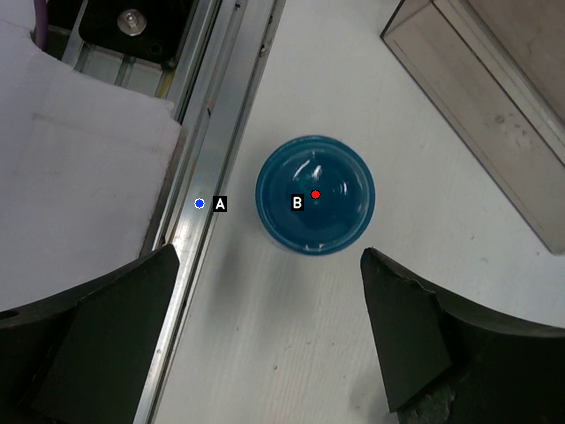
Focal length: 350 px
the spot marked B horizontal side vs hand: Right.
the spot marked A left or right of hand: Left.
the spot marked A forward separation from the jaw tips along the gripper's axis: 8.4 centimetres.
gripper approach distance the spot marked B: 4.5 centimetres.
